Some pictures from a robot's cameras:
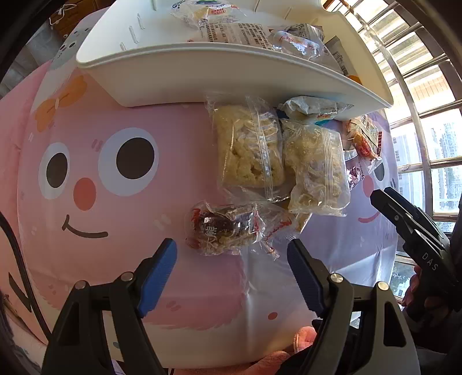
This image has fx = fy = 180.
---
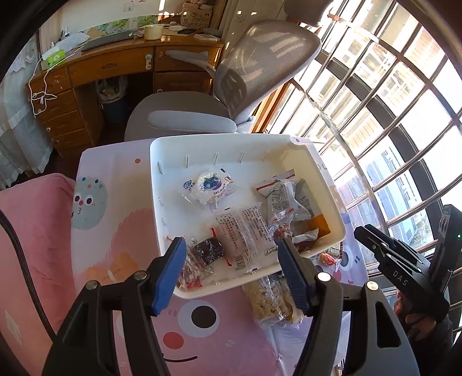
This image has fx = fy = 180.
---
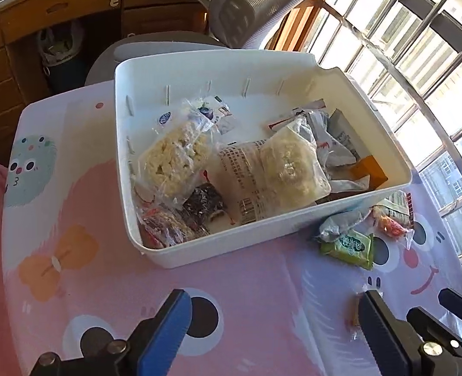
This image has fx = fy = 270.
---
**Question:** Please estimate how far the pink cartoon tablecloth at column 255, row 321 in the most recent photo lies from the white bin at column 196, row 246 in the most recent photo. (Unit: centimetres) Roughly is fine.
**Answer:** Somewhere around 11 cm.

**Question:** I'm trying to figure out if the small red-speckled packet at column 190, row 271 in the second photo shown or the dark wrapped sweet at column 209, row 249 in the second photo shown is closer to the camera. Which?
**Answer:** Going with the small red-speckled packet.

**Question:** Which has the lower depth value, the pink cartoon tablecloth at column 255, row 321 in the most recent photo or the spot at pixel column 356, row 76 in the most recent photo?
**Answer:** The pink cartoon tablecloth at column 255, row 321 in the most recent photo is nearer.

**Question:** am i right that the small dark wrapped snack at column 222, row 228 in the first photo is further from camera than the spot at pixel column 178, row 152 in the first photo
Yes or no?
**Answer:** no

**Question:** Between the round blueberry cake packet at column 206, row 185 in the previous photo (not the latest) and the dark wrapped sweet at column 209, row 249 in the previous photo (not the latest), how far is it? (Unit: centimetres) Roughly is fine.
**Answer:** Estimated: 11 cm.

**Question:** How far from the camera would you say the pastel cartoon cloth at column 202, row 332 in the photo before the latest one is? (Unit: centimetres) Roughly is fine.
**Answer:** Roughly 23 cm from the viewpoint.

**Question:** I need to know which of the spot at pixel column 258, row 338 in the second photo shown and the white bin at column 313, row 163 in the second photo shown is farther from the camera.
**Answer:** The white bin at column 313, row 163 in the second photo shown.

